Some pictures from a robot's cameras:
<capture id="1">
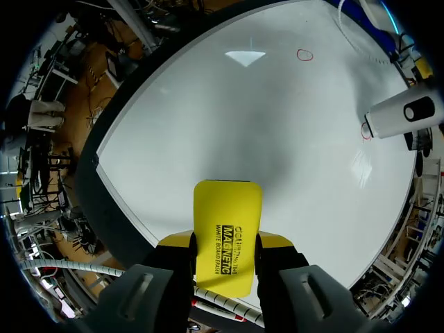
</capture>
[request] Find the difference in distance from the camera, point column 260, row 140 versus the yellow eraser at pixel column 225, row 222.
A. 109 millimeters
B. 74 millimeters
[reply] B.
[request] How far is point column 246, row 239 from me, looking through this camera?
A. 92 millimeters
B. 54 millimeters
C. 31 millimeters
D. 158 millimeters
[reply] A.
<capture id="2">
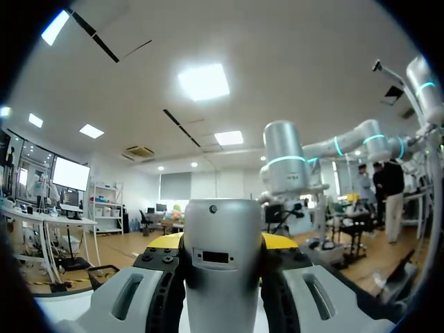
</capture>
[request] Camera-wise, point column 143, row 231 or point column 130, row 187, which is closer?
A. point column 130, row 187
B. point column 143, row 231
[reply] B.
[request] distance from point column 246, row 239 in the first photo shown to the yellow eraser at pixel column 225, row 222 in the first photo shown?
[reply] 20 millimeters
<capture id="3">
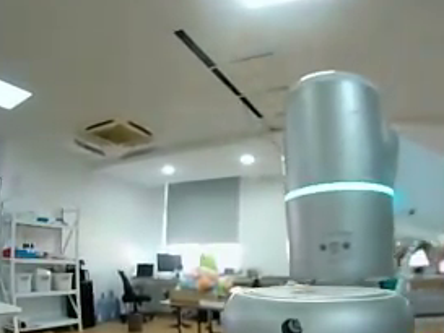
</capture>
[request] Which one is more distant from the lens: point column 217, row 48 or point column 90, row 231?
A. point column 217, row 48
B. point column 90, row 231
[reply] B.
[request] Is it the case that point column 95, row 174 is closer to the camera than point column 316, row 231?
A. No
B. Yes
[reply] A.
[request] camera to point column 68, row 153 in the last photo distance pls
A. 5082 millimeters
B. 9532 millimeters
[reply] A.
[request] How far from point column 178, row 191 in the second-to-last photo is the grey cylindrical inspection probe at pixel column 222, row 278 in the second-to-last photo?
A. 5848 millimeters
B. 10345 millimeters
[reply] A.
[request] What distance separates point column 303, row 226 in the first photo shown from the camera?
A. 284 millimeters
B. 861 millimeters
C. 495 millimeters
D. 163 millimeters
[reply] D.
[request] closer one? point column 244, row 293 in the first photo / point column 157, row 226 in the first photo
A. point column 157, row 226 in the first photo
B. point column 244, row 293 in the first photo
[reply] B.
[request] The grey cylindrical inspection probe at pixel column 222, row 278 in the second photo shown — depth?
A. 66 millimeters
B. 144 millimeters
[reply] A.
